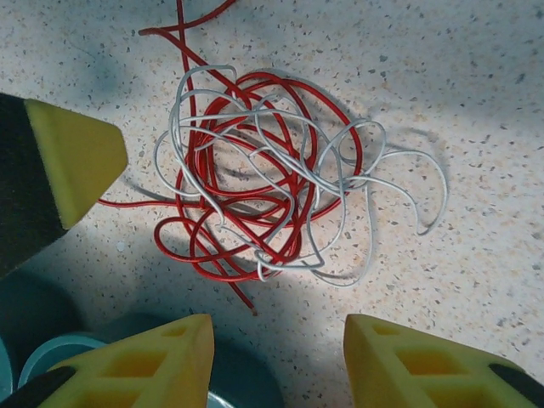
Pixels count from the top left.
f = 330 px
Question: distance point (390,347) and point (125,153)
(a) 10.1 centimeters
(b) 5.9 centimeters
Answer: (a)

Question: Estimate depth: point (151,214).
(a) 10.9 centimeters
(b) 23.9 centimeters
Answer: (b)

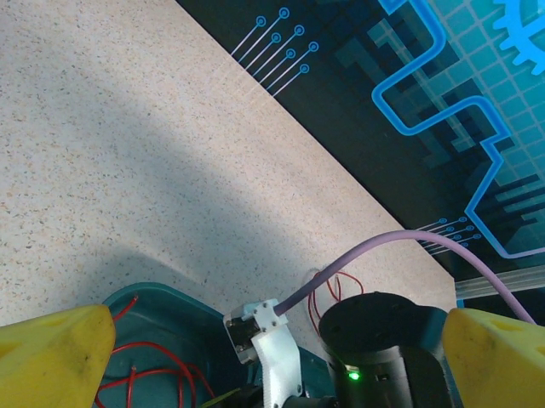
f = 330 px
Question: distance point (284,27) and point (17,91)
(a) 40.6 centimeters
(b) 26.9 centimeters
(c) 61.2 centimeters
Answer: (a)

Question: Estimate depth: point (451,145).
(a) 106.3 centimeters
(b) 65.3 centimeters
Answer: (b)

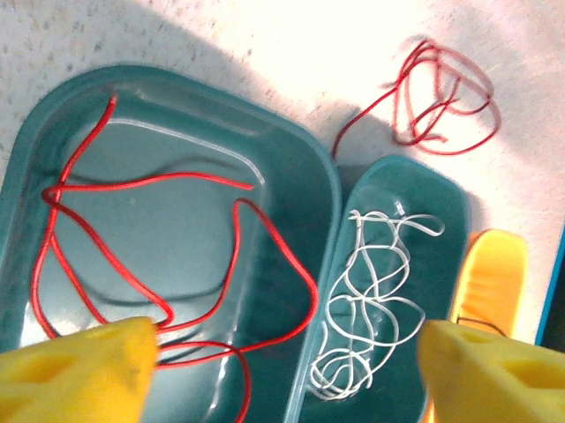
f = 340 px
Question: distance point (549,53) and point (138,173)
(a) 118.1 centimeters
(b) 31.1 centimeters
(c) 60.6 centimeters
(d) 15.9 centimeters
Answer: (c)

Question: Estimate depth: point (33,312).
(a) 18.1 centimeters
(b) 37.4 centimeters
Answer: (a)

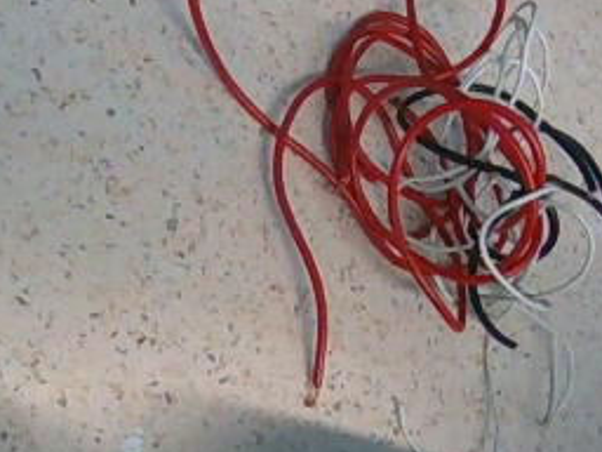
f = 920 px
Question: distance point (447,262) and point (523,314)
(a) 7.4 centimeters
(b) 5.3 centimeters
Answer: (b)

Question: Estimate depth: point (447,262).
(a) 65.8 centimeters
(b) 119.0 centimeters
(c) 36.4 centimeters
Answer: (c)

